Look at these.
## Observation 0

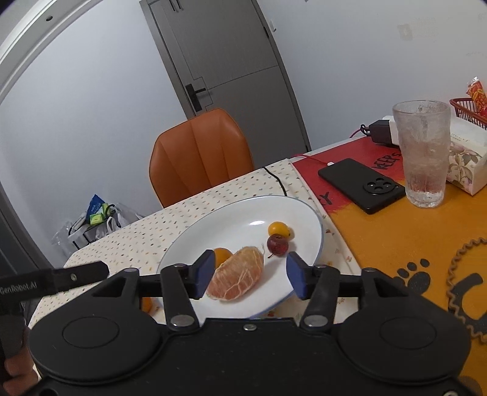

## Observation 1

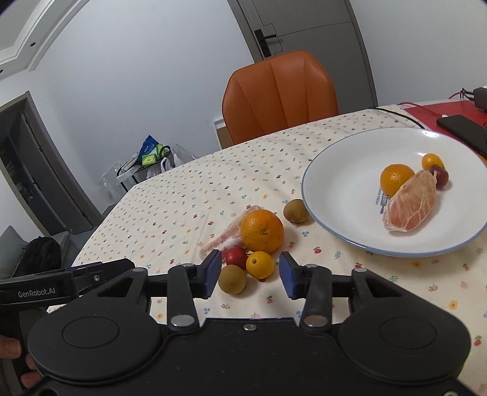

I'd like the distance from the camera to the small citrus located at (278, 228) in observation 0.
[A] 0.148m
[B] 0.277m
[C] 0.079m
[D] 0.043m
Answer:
[B] 0.277m
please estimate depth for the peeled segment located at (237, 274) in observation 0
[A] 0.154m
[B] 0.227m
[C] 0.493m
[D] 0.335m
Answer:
[B] 0.227m
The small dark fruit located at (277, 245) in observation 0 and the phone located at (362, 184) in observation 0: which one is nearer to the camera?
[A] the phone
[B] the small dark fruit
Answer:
[B] the small dark fruit
